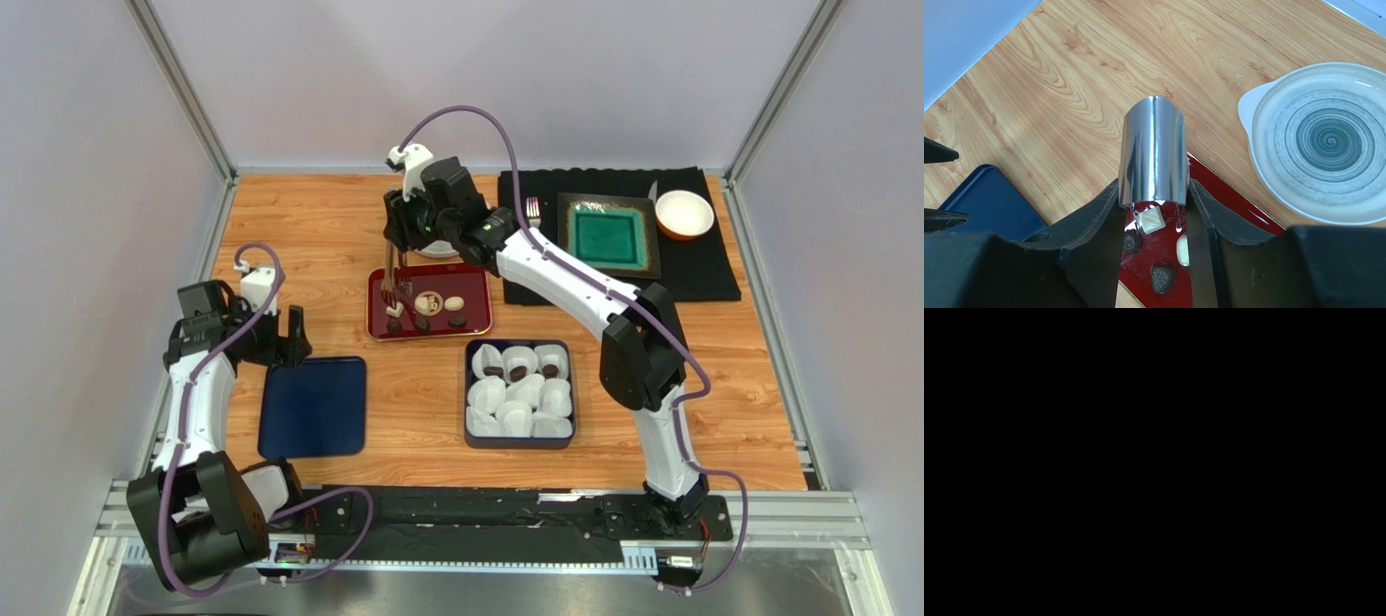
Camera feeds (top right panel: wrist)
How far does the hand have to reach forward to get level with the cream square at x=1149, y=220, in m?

0.063 m

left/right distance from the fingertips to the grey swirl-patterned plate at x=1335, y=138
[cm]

20.9 cm right

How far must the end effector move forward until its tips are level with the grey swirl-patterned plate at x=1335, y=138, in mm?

133 mm

